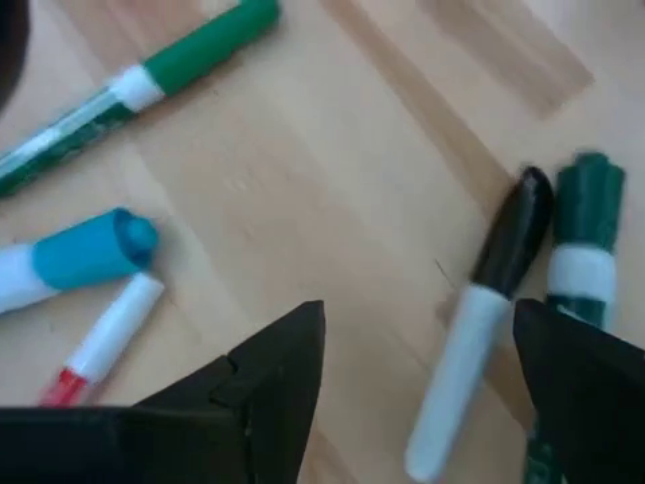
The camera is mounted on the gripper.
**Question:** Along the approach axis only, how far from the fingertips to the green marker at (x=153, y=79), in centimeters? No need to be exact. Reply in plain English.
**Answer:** The approach-axis offset between the TCP and the green marker at (x=153, y=79) is 4 cm.

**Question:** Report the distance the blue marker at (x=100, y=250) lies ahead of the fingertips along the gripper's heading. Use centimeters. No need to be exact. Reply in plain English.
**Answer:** Counting only the direction the gripper points, the blue marker at (x=100, y=250) is ahead of the jaw tips by 1 cm.

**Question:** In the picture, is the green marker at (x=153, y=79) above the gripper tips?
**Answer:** Yes.

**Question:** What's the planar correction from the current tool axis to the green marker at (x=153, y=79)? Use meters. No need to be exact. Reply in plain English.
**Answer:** To center the green marker at (x=153, y=79) on the tool axis, the gripper moves 0.08 m left and 0.06 m up.

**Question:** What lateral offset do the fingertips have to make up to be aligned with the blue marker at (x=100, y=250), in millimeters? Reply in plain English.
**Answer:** The TCP must translate sideways to align with the blue marker at (x=100, y=250), by 85 mm left.

